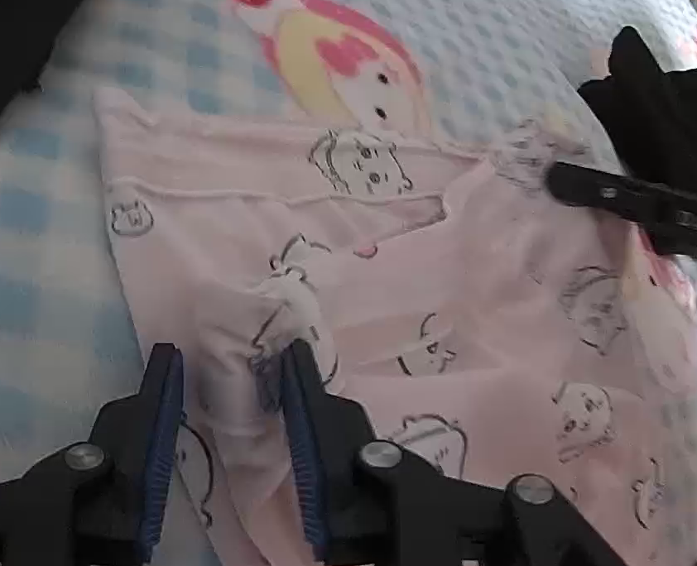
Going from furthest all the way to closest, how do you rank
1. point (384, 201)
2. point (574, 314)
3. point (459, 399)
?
1. point (574, 314)
2. point (384, 201)
3. point (459, 399)

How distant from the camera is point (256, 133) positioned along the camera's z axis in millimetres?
179

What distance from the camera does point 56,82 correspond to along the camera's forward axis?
5.97 inches

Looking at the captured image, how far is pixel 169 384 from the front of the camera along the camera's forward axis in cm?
10.2

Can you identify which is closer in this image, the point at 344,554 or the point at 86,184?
the point at 344,554

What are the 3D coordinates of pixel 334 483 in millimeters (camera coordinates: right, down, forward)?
(-1, 34, 82)

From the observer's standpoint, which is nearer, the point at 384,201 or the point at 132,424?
the point at 132,424

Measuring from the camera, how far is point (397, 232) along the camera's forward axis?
0.648 ft

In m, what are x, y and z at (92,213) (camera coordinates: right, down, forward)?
(-0.071, -0.019, 0.128)

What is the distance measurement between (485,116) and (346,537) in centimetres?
29.3

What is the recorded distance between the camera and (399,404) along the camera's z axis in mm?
160

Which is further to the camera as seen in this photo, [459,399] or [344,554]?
[459,399]

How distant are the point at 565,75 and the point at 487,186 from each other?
331 millimetres

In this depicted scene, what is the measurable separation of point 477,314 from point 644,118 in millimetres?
375

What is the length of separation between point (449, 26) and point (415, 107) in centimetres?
13.9

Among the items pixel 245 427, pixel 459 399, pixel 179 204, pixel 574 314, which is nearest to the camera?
pixel 245 427

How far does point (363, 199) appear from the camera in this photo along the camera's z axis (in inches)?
7.74

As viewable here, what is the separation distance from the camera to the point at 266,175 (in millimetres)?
176

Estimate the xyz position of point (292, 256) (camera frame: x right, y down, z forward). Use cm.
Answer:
(-1.8, -0.8, 16.4)

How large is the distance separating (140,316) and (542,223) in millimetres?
199

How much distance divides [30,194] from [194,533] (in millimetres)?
101

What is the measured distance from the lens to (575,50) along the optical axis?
1.783 feet

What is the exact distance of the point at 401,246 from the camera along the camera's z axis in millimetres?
192
